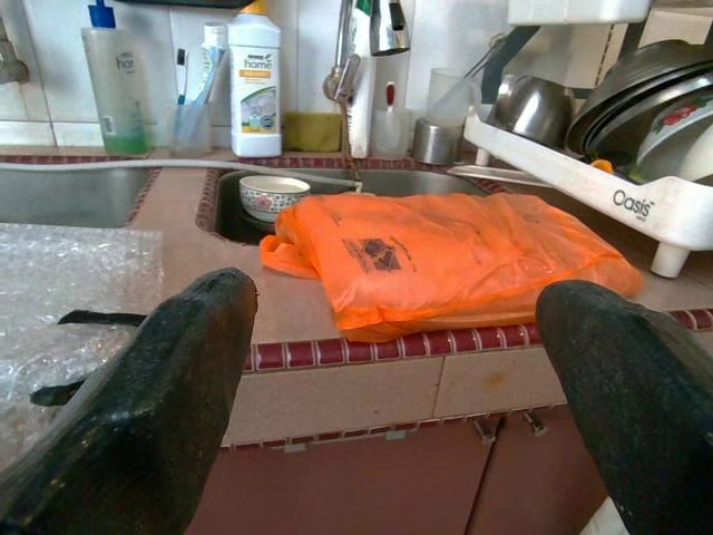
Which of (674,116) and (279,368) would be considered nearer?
(279,368)

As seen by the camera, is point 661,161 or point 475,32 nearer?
point 661,161

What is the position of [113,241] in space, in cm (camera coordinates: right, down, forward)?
(-19.8, -1.3, 36.0)

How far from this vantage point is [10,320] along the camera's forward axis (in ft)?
0.901

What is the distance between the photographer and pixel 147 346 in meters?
0.065

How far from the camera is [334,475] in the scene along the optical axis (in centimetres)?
42.8

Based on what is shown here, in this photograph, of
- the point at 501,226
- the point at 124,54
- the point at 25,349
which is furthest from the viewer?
the point at 124,54

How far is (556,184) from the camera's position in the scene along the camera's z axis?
1.775 feet

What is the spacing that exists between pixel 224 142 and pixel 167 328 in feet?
2.421

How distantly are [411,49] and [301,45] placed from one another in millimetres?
194

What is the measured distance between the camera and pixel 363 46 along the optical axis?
69.2cm

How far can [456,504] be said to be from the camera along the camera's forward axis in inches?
19.85

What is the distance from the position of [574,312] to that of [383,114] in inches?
27.55

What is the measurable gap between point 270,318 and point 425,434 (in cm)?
20.0

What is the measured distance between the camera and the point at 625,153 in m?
0.572

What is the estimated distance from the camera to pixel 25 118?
0.694 meters

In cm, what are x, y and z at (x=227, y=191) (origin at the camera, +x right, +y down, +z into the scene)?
(-18.8, -9.6, 64.4)

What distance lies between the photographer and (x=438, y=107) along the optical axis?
2.489 feet

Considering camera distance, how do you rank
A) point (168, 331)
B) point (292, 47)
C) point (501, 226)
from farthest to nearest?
point (292, 47)
point (501, 226)
point (168, 331)

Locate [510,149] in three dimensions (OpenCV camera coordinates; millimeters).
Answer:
(217, -154, 639)

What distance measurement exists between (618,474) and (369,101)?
71.7 cm

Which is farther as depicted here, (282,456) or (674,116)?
(674,116)

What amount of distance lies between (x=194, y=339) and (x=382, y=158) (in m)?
0.744
